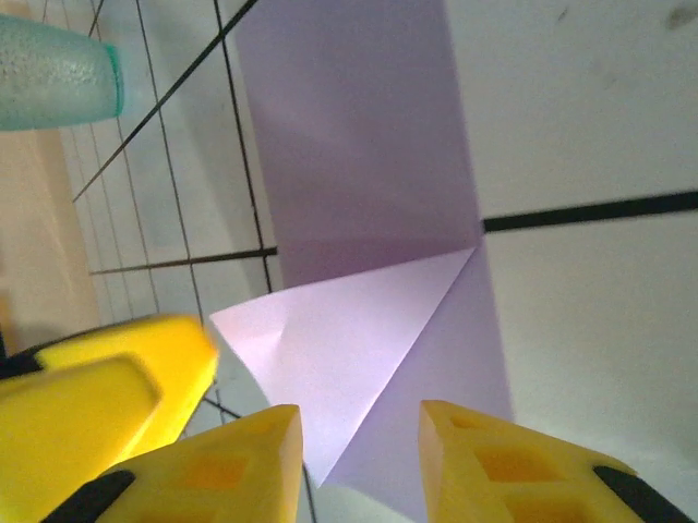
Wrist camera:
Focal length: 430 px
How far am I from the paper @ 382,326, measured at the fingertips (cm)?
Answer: 5.6
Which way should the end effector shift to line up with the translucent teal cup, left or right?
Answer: left
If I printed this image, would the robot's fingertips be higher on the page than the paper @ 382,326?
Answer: no
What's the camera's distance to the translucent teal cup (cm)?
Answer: 28.6
